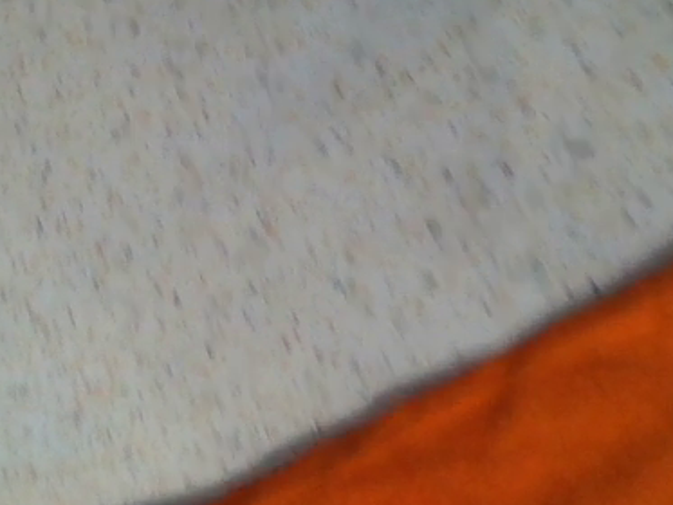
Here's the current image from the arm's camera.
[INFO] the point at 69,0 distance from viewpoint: 20.7 cm
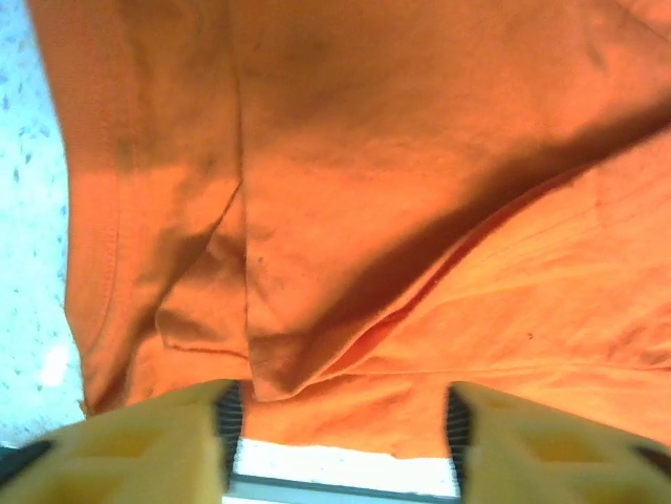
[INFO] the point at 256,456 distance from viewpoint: 20.7 cm
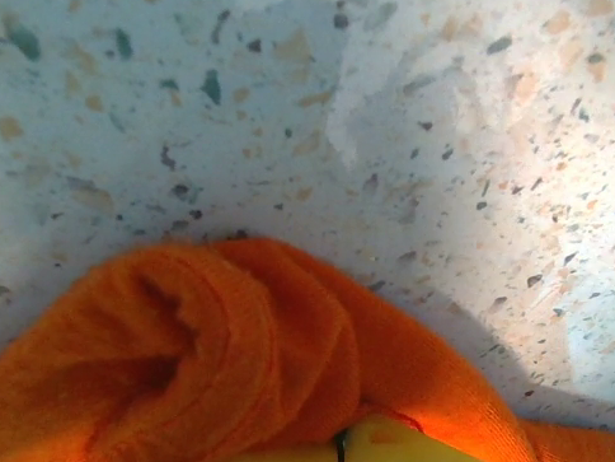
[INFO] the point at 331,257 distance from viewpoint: 7.1 cm
